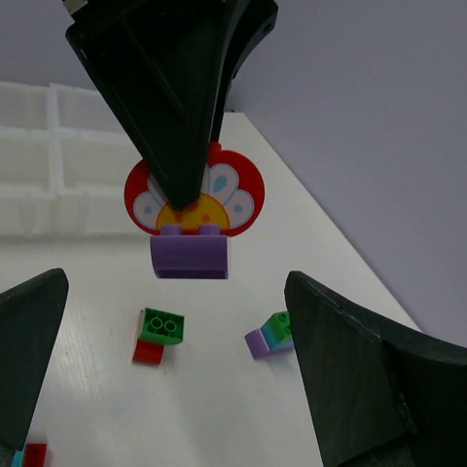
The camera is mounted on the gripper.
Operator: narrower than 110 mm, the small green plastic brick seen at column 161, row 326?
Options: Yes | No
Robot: Yes
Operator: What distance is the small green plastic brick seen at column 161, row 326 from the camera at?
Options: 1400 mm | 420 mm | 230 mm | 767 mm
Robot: 420 mm
